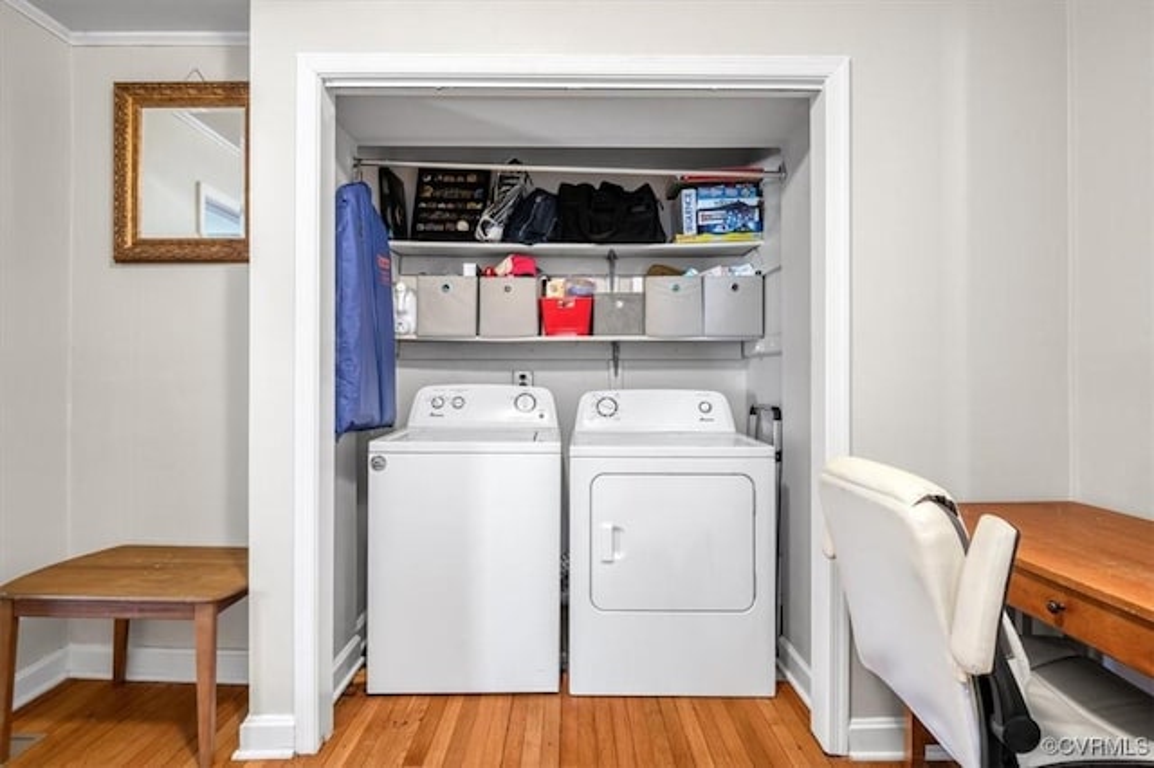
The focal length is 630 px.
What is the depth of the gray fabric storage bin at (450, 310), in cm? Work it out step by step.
Endpoints: (446, 275), (446, 337)
Physical size ≈ 25.5 cm
Apparent size = 337 − 275 = 62 px
Depth = focal length × physical size ÷ apparent size = 630 × 25.5 ÷ 62 = 259.1 cm
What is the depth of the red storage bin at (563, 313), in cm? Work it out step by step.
Endpoints: (540, 315), (593, 315)
Physical size ≈ 22.3 cm
Apparent size = 593 − 540 = 53 px
Depth = focal length × physical size ÷ apparent size = 630 × 22.3 ÷ 53 = 265.1 cm
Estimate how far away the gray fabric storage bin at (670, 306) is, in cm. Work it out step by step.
Endpoints: (673, 276), (673, 337)
Physical size ≈ 25.8 cm
Apparent size = 337 − 276 = 61 px
Depth = focal length × physical size ÷ apparent size = 630 × 25.8 ÷ 61 = 266.5 cm
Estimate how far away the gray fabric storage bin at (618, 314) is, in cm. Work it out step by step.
Endpoints: (592, 314), (644, 314)
Physical size ≈ 22.0 cm
Apparent size = 644 − 592 = 52 px
Depth = focal length × physical size ÷ apparent size = 630 × 22.0 ÷ 52 = 266.5 cm
